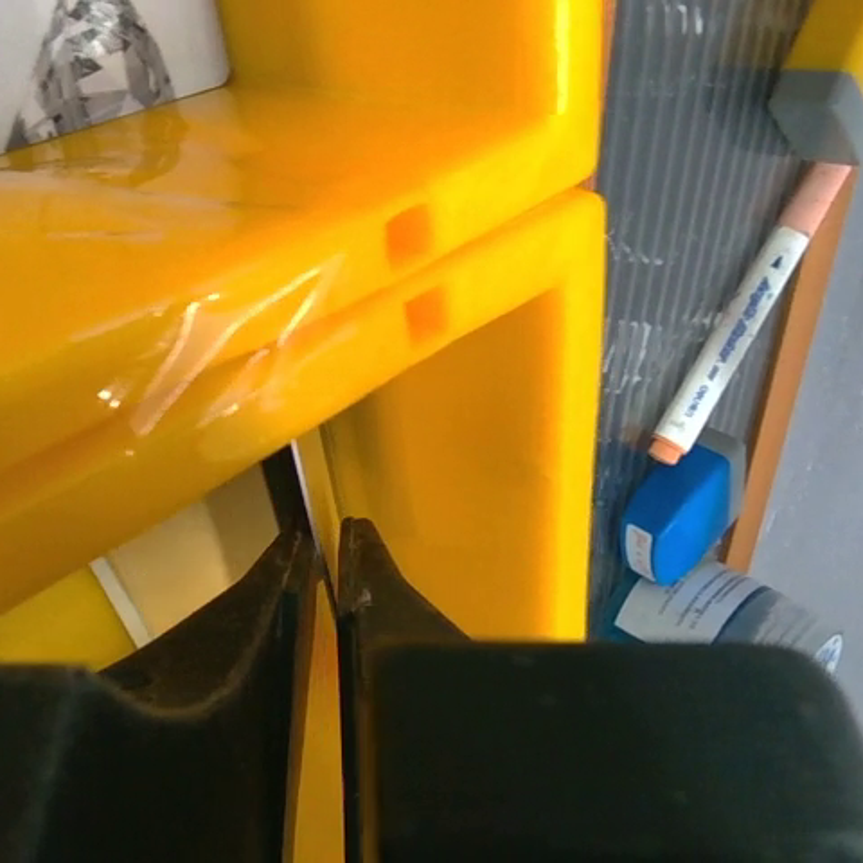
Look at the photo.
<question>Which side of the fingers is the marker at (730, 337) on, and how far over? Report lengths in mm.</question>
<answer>137 to the right</answer>
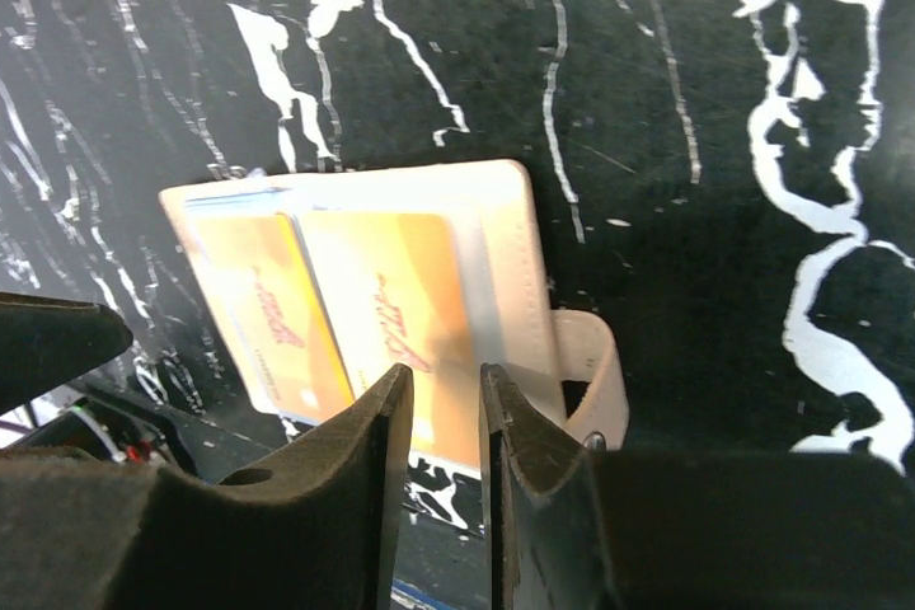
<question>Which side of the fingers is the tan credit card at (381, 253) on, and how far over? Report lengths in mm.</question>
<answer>17 to the left</answer>
